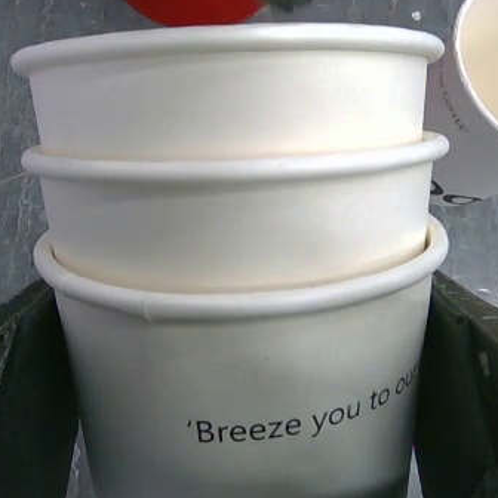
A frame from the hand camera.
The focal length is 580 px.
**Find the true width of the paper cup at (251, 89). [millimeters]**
17

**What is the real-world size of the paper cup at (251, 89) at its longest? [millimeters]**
62

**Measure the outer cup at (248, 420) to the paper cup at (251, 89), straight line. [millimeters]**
48

